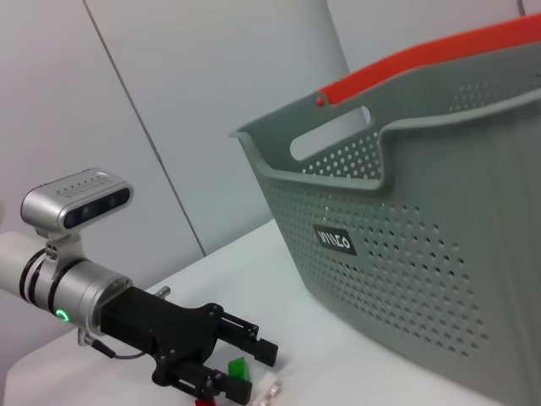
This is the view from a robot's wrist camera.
Question: Roughly how far is the green block at column 238, row 368 from the storage bin at column 406, row 271 in the actual scene?
(a) 203 mm (b) 384 mm
Answer: a

Question: What's the camera's distance to pixel column 471, row 355?
(a) 316 mm (b) 152 mm (c) 105 mm (d) 219 mm
Answer: a

Question: Estimate depth: pixel column 350, row 180.
(a) 331 mm (b) 595 mm
Answer: a

Question: Distance, pixel column 94, row 140 to pixel column 357, row 177?
(a) 390 mm (b) 273 mm
Answer: a

Question: Quick one: depth of the green block at column 238, row 368?
(a) 459 mm (b) 1236 mm (c) 753 mm
Answer: a

Question: Work out how far pixel column 29, row 117 is from the camera's viewpoint.
(a) 1211 mm (b) 703 mm
Answer: b

Question: Pixel column 94, row 140 is further than the storage bin at column 406, row 271 by how much?
(a) 149 mm (b) 248 mm (c) 413 mm
Answer: c

